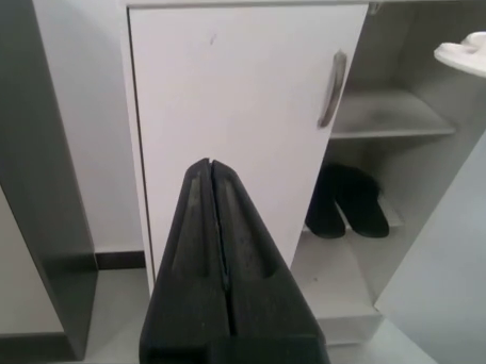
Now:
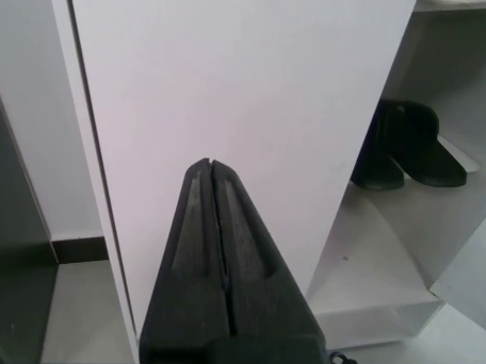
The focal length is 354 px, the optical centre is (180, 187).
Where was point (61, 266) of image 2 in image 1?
[100, 272]
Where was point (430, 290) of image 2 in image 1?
[374, 306]
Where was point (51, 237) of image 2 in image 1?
[95, 250]
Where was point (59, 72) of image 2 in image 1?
[113, 139]
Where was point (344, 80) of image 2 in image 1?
[292, 185]
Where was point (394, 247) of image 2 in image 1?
[354, 272]
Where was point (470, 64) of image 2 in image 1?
[400, 150]
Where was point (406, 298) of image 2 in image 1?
[356, 311]
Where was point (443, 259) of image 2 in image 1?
[382, 284]
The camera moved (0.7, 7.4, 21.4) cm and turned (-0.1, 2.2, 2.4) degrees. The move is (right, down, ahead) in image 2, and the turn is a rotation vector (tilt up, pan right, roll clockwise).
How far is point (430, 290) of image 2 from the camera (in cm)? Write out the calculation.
Match in image 1: (374, 306)
Lens distortion: small
With the camera's turn undone = (374, 306) rotated by (0.1, -2.2, -2.4) degrees = (361, 295)
Disparity in x = 361 - 430 = -69 px
Pixels from centre = 361 - 180 = 181 px
Depth = (focal length * move right - pixels from centre * move ahead) / disparity = (354 * 0.7 - 181 * 21.4) / (-69) = (247.8 - 3873.4) / (-69) = -3625.6 / (-69) = 52.5 cm
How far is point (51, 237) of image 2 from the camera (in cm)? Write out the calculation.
Match in image 1: (95, 250)
Lens distortion: small
With the camera's turn undone = (95, 250) rotated by (0.1, -2.2, -2.4) degrees = (83, 254)
Disparity in x = 83 - 51 = 32 px
Pixels from centre = 83 - 180 = -97 px
Depth = (focal length * move right - pixels from centre * move ahead) / disparity = (354 * 0.7 - (-97) * 21.4) / 32 = (247.8 - (-2075.8)) / 32 = 2323.6 / 32 = 72.6 cm
